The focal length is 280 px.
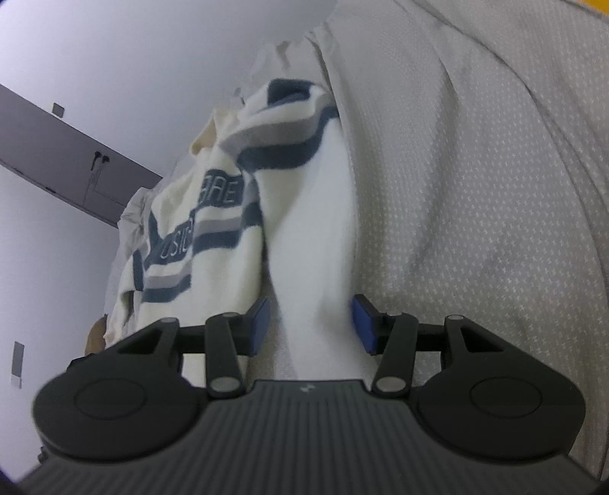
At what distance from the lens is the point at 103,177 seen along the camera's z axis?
1600mm

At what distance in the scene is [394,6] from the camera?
0.957 feet

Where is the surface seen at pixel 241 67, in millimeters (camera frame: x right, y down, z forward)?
(-318, -774, 1068)

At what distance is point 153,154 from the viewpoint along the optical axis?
4.879 feet

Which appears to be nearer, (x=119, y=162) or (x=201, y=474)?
(x=201, y=474)

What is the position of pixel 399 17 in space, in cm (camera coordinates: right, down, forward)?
(11.6, -30.3, 28.2)

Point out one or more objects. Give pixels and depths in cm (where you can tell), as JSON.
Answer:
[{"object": "dark panel", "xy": [57, 168]}, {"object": "grey bedspread", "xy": [475, 182]}, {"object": "pale wall", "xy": [113, 57], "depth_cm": 88.4}]

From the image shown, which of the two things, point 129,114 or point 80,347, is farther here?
point 80,347

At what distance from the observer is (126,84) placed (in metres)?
1.037

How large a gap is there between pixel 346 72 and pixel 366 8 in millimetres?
167

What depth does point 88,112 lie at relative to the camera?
1.120 metres

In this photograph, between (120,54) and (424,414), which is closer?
(424,414)

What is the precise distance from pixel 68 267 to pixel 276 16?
226.1 cm

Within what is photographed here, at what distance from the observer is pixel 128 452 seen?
3.3cm

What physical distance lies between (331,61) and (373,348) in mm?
461

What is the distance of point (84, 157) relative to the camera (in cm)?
140.9

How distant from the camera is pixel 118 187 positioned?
1712 mm

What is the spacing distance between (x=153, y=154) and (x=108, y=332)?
1.090 m
